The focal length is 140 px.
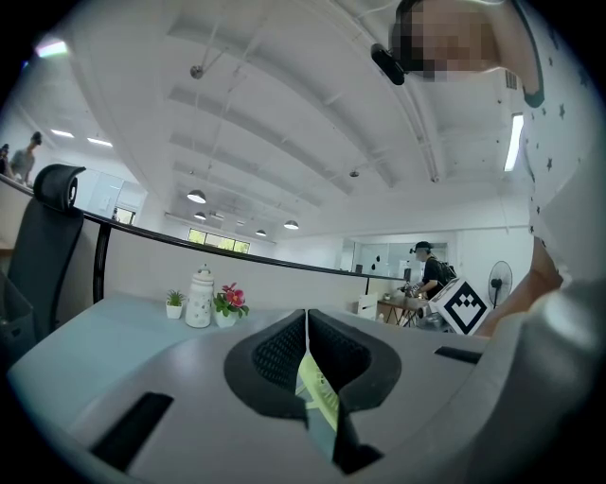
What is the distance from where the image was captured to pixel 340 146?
9.516 feet

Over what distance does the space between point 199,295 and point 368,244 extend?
5.983m

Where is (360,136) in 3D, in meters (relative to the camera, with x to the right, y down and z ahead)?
(1.173, -2.157, 2.491)

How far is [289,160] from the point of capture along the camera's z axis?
3.615 metres

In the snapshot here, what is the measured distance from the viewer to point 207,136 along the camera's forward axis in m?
2.772

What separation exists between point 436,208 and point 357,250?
3367mm

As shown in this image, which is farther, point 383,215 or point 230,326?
point 383,215

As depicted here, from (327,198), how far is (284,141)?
9.506ft

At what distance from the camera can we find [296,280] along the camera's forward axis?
0.794 m

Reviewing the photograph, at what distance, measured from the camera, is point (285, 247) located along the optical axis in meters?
6.384

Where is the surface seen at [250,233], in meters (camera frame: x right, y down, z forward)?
(-2.195, -0.265, 5.632)

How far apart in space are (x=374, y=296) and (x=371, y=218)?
3390mm

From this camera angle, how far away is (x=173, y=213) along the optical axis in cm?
453.0

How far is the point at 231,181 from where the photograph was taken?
4.581 m

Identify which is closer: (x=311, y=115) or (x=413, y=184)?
(x=311, y=115)

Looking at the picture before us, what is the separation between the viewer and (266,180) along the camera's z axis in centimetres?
435.6

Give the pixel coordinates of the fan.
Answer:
(320, 392)

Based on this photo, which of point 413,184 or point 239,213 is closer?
point 413,184
